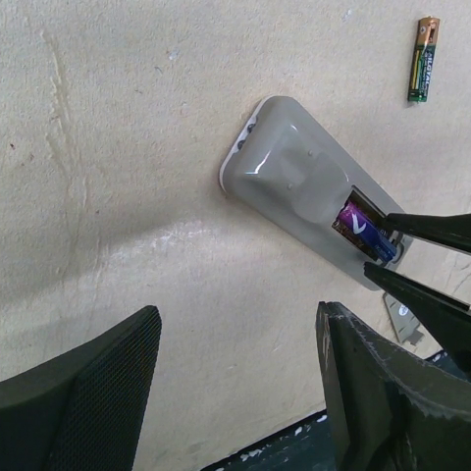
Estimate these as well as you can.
- Swiping the little purple stick battery at (353, 220) away from the gripper: right or left, from the camera's view?
- Right.
- Putting the little purple stick battery at (353, 220) and the little dark stick battery at (429, 24) in a lunchbox without changing their sideways order in the image, on which side does the little purple stick battery at (353, 220) end up: left or right?
- Left.
- Which way should the wrist camera pan, right or left, to bring the little dark stick battery at (429, 24) to the middle of the image?
- Right.
